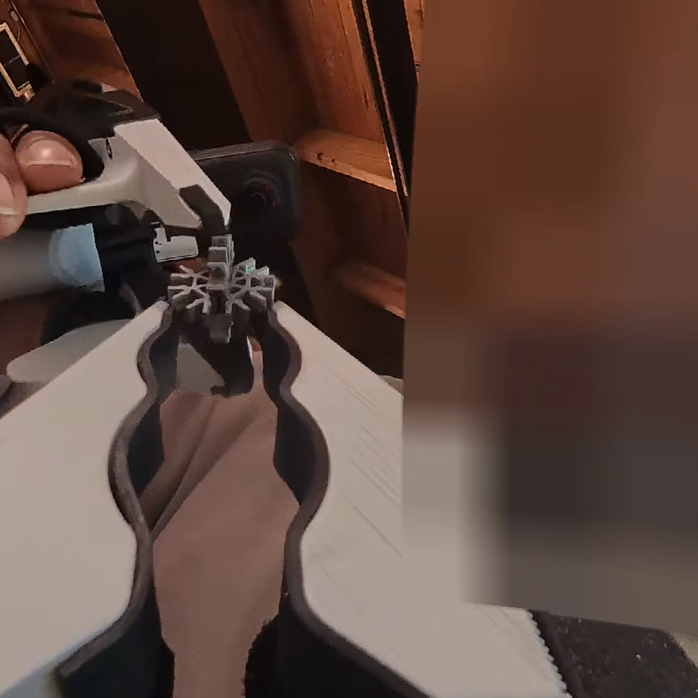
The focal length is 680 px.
Depth-wise, which is further back, the spot at pixel column 339, row 412 or the spot at pixel column 262, row 391?
Answer:
The spot at pixel column 262, row 391.
Which is nearest the camera out of the spot at pixel column 22, row 583 and the spot at pixel column 86, row 145?
Answer:
The spot at pixel column 22, row 583.
Depth estimate for the spot at pixel column 242, row 371, please. Give it in m.
Answer:
0.152 metres.
Are the camera and the spot at pixel column 107, row 149 separated by more than 0.09 metres?
Answer:
Yes.
